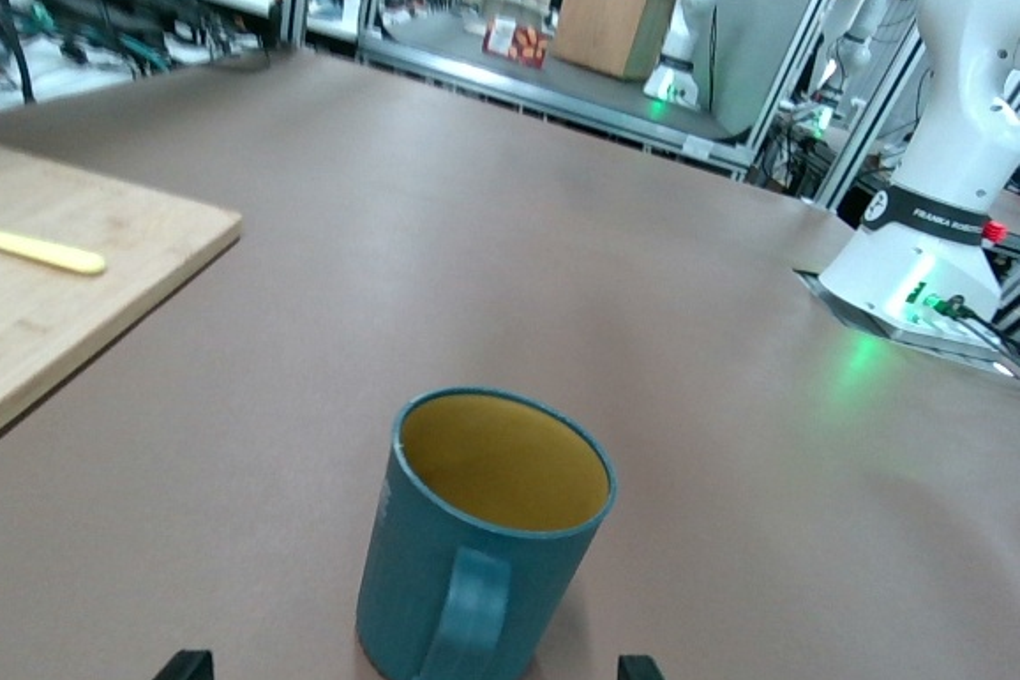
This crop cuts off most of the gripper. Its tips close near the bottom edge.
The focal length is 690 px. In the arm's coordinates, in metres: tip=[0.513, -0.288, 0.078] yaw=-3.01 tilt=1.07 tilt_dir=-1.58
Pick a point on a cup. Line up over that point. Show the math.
Cup: pixel (491, 543)
Where the gripper would land: below the image
Offset right in the image ≈ 0.023 m
Offset up in the image ≈ 0.049 m
Image right, in the arm's axes = (cos(yaw), sin(yaw)) = (cos(-3.01), sin(-3.01)) = (-0.991, -0.131)
Image up, in the arm's axes = (-sin(yaw), cos(yaw)) = (0.131, -0.991)
Move = offset right × image right + offset up × image up = 0.023 × (-0.991, -0.131) + 0.049 × (0.131, -0.991) = (-0.016, -0.052) m
Goal = tip + move = (0.513, -0.288) + (-0.016, -0.052) = (0.497, -0.340) m
Length of the move = √((-0.016)² + (-0.052)²) = 0.054 m
Lined up before moving (within 0.02 m)? 0.054 ≥ 0.02, so no
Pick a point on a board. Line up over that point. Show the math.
Board: pixel (16, 295)
Where the gripper would land: below the image
Offset right in the image ≈ -0.226 m
Offset up in the image ≈ 0.253 m
Image right, in the arm's axes = (cos(yaw), sin(yaw)) = (cos(-3.01), sin(-3.01)) = (-0.991, -0.131)
Image up, in the arm's axes = (-sin(yaw), cos(yaw)) = (0.131, -0.991)
Move = offset right × image right + offset up × image up = -0.226 × (-0.991, -0.131) + 0.253 × (0.131, -0.991) = (0.257, -0.221) m
Goal = tip + move = (0.513, -0.288) + (0.257, -0.221) = (0.770, -0.509) m
Length of the move = √(0.257² + (-0.221)²) = 0.339 m
Lined up before moving (within 0.02 m)? 0.339 ≥ 0.02, so no
